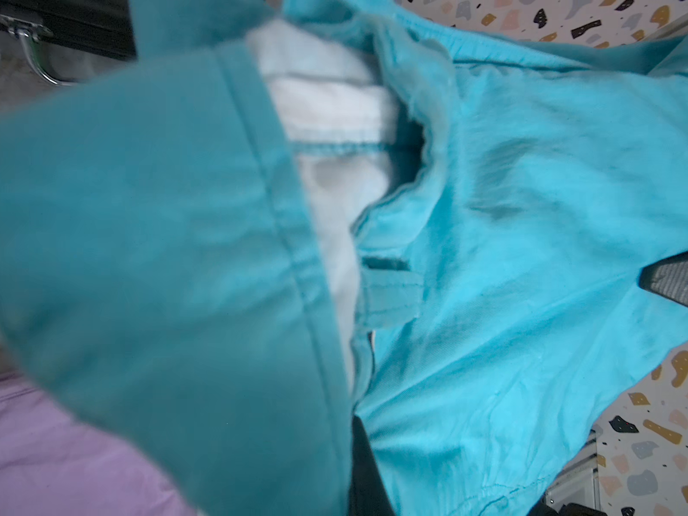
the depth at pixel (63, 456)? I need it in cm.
The camera is 21.3 centimeters from pixel (63, 456).

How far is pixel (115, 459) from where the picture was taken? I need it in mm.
It's 232 millimeters away.

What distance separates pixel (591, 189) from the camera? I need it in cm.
Estimated at 12.5 centimeters.

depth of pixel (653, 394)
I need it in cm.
59.4 centimeters.

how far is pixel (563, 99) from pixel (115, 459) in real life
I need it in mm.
I'd say 376 millimeters.

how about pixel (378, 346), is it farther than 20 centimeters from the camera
no

